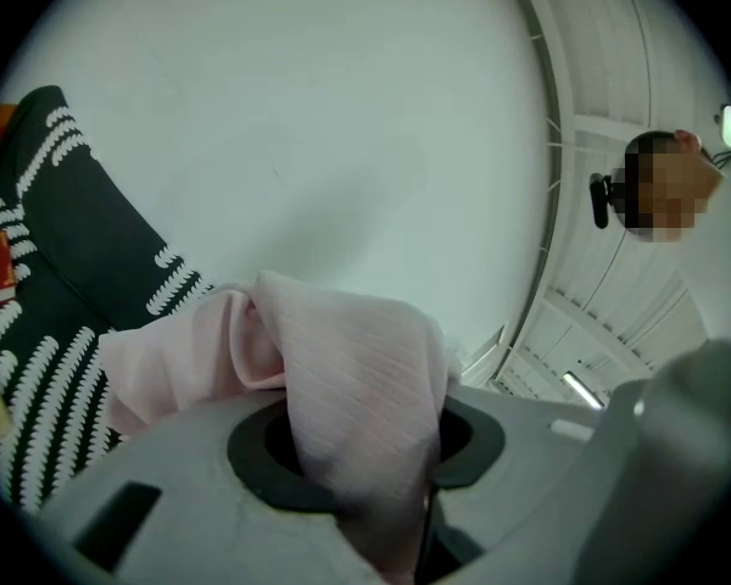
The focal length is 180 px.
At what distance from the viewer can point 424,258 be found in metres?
0.82

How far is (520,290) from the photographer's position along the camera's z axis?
5.836 feet

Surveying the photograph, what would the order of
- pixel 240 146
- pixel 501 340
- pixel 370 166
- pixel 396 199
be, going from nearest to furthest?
pixel 240 146
pixel 370 166
pixel 396 199
pixel 501 340

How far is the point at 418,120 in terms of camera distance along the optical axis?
0.47 m

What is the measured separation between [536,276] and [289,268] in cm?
277.9

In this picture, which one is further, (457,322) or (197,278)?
(457,322)

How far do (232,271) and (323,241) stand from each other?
0.30 meters

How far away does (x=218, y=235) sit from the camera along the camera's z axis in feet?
1.39

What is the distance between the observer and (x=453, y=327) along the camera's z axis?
1.38 m

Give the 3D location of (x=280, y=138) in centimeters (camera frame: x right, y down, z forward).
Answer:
(-22.0, -39.7, 36.4)

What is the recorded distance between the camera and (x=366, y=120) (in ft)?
1.38

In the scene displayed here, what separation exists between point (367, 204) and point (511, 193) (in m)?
0.96

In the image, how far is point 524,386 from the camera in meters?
3.80

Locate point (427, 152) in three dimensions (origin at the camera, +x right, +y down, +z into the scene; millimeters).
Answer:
(223, -505, 550)

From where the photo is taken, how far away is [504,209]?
0.90 meters

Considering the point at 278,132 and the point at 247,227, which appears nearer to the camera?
the point at 278,132

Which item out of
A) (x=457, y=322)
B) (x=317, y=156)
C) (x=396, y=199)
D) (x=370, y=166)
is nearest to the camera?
(x=317, y=156)

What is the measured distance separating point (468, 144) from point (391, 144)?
39.2cm

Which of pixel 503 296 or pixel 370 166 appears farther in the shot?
pixel 503 296

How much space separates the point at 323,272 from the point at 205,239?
386mm

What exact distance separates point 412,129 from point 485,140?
0.43 meters

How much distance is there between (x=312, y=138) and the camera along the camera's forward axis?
0.40m

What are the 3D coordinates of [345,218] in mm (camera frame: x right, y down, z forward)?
(-65, -240, 570)
